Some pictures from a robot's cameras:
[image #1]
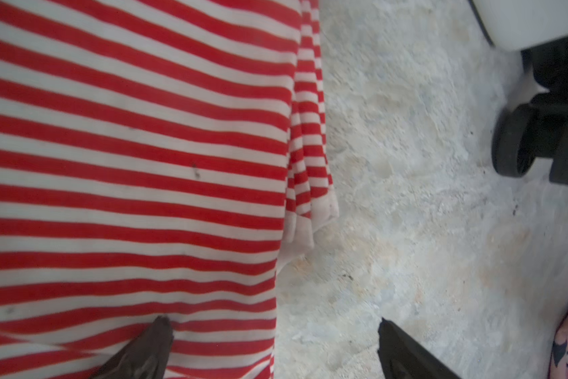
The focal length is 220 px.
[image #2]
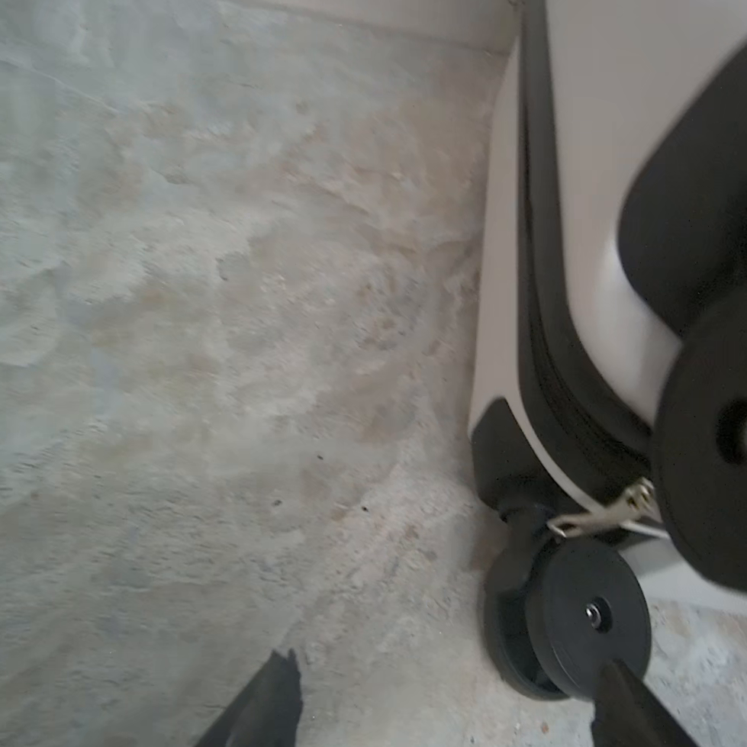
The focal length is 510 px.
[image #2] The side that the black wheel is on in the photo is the right.
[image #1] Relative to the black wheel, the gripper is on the left.
